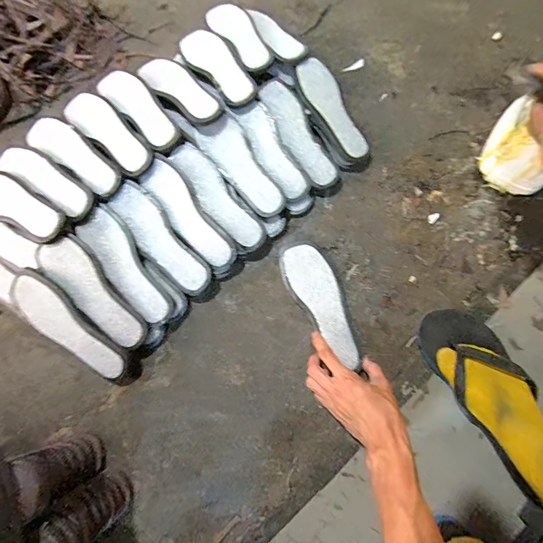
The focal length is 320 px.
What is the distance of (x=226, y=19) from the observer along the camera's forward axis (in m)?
0.669

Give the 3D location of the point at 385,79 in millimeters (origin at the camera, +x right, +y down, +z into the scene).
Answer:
(244, -410, 690)

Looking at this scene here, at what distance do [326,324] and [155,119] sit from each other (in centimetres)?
47.3

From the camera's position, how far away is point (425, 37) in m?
0.704

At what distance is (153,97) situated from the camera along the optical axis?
1.976 feet

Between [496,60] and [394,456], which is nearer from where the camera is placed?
[394,456]

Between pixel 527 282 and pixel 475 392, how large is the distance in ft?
0.721

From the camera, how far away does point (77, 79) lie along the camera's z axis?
2.361 ft

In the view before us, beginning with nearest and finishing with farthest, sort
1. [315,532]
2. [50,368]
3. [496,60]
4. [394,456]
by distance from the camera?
1. [394,456]
2. [315,532]
3. [50,368]
4. [496,60]

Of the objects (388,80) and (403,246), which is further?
(388,80)

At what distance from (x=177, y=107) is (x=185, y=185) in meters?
0.161

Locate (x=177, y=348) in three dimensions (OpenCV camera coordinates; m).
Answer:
(-0.161, 0.133, 0.557)

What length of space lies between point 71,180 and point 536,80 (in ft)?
2.227

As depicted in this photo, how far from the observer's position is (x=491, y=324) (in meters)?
0.520

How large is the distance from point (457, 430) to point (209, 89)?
71.5 centimetres

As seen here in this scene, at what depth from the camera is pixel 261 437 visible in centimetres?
51.7

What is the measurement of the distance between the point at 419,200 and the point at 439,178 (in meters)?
0.063

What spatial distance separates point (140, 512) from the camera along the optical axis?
49.1 centimetres

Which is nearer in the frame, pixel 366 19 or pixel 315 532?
pixel 315 532

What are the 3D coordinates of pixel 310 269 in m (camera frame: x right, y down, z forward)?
(0.069, -0.004, 0.568)

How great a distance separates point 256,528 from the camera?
480 mm

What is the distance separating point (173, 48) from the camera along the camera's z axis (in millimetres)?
712

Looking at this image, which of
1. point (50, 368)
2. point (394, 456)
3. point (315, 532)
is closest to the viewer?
point (394, 456)
